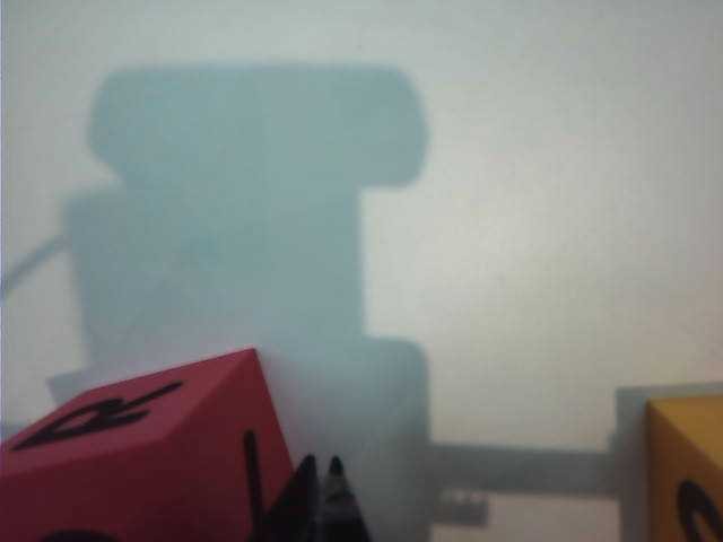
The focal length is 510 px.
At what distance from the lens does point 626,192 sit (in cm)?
12.8

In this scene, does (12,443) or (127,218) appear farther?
(127,218)

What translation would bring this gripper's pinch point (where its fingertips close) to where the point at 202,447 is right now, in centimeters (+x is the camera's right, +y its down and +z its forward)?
(-2.5, -0.2, 1.0)

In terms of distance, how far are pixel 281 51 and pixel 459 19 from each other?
0.147 ft

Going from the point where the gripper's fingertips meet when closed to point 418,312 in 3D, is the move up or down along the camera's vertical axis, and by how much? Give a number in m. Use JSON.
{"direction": "up", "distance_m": 0.027}

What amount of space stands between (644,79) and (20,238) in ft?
0.56

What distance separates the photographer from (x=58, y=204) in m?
0.14

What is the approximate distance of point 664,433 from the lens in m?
0.12

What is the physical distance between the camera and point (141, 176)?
0.456 ft

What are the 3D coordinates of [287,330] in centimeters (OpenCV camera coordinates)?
(-2.3, 1.6, 14.1)

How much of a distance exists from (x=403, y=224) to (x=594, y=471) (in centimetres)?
8.4

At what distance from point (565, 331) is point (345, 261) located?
2.38 inches

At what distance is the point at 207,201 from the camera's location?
0.454ft

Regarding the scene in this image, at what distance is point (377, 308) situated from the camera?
0.453 feet

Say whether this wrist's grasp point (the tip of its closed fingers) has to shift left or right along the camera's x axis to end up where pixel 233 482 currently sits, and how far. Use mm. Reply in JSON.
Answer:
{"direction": "left", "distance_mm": 21}

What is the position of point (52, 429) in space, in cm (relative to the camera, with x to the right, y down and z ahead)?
(-7.3, 3.6, 11.8)

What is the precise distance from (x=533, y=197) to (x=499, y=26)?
0.138 ft

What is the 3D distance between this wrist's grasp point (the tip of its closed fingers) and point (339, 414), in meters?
0.05

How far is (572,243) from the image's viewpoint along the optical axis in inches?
5.15

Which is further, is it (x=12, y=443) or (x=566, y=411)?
(x=566, y=411)

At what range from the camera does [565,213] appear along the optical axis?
0.13 m

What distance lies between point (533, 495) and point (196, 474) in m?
0.09

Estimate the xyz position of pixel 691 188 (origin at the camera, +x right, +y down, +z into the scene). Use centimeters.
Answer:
(7.9, -2.1, 12.6)

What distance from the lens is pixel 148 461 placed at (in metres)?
0.09
